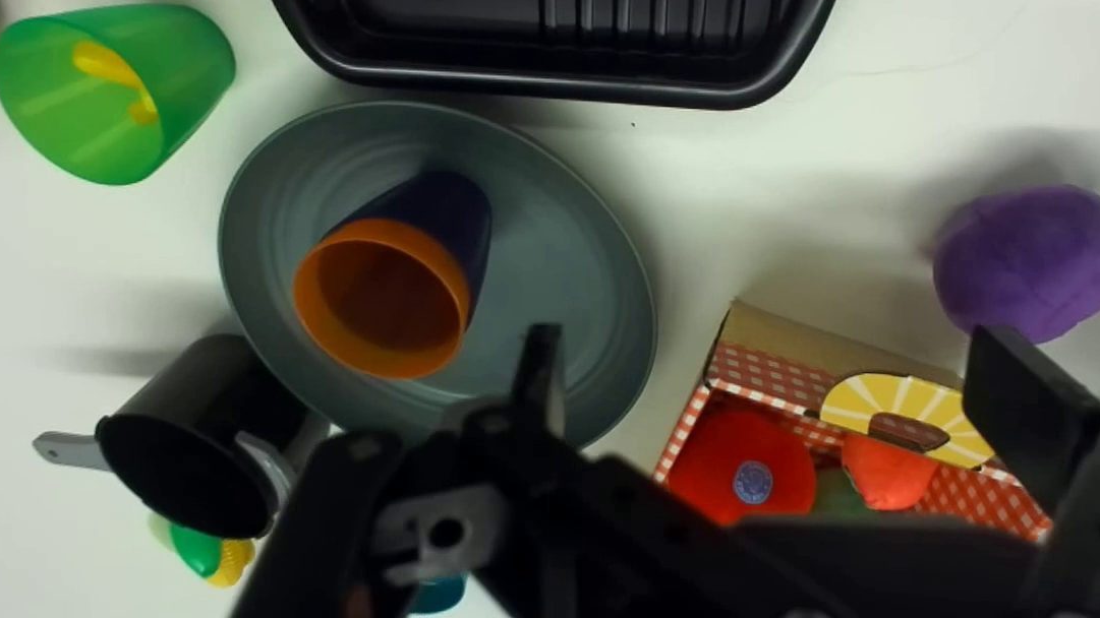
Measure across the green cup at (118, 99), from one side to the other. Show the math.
Actual span ≈ 7.9 cm
Opposite edges: (104, 7), (131, 182)
Span in pixels = √((131 − 104)² + (182 − 7)²) = 177 px
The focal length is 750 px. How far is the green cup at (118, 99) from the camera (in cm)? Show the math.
Distance = focal length × actual span / span in pixels = 750 × 7.9 / 177 = 33.5 cm
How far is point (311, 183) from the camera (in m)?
0.41
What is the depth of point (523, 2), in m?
0.35
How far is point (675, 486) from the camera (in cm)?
40.7
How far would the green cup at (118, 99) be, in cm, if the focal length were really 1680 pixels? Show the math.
Distance = focal length × actual span / span in pixels = 1680 × 7.9 / 177 = 75.0 cm
